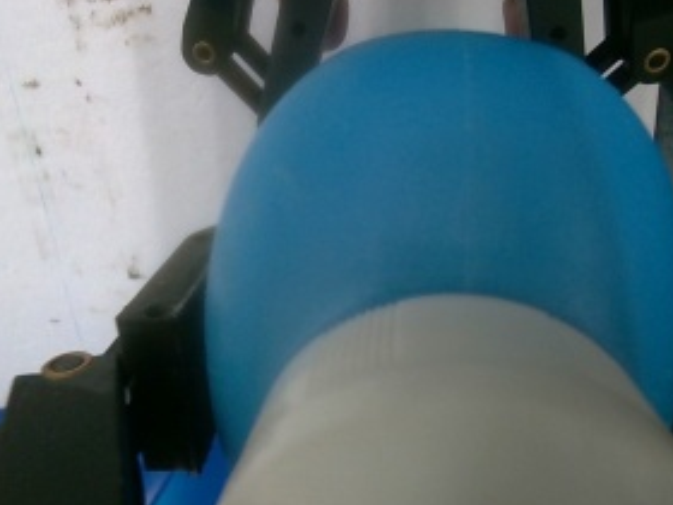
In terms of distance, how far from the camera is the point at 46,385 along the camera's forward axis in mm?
79

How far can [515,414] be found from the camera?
5.2 cm

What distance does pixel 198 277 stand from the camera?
10.1 cm

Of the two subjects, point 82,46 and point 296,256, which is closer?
point 296,256

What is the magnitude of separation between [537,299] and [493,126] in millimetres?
26

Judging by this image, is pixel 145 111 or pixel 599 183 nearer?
pixel 599 183

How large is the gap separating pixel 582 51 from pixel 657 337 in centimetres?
6.0

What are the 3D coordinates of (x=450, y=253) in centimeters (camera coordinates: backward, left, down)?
(-7.4, -1.6, 0.0)

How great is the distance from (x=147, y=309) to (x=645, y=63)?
0.11m

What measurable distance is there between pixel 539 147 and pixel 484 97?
1.1 centimetres

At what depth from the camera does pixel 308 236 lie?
0.08 m

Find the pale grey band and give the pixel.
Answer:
(469,422)

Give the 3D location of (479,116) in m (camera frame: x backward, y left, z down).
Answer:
(-0.077, -0.021, -0.020)

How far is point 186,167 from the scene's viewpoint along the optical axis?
25.6 centimetres

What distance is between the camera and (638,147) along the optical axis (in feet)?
0.26

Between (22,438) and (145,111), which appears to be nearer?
(22,438)

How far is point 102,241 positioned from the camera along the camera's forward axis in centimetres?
27.4

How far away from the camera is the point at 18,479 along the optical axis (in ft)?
0.20
